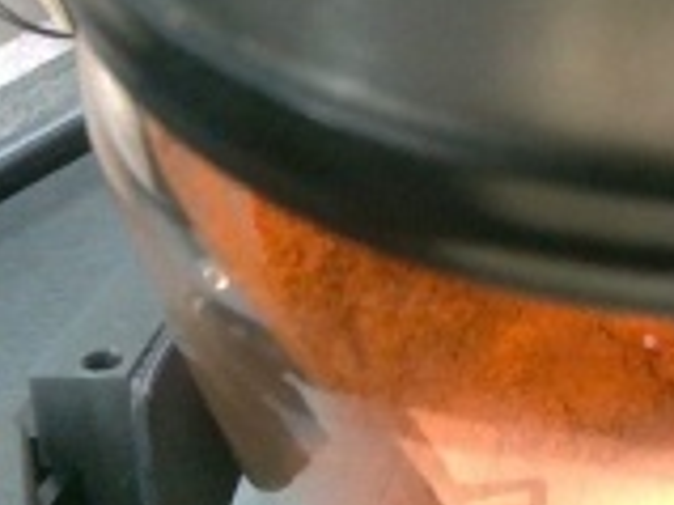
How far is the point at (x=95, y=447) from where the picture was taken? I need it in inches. The depth is 3.1 in.
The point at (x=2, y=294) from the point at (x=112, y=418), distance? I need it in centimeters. Roughly 45.9 cm in a straight line.
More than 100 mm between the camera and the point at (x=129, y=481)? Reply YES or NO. NO
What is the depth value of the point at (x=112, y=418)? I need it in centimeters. It's roughly 7.9 cm from the lens.
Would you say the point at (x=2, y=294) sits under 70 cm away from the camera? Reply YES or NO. YES
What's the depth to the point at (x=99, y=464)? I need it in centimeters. 8.0 cm.
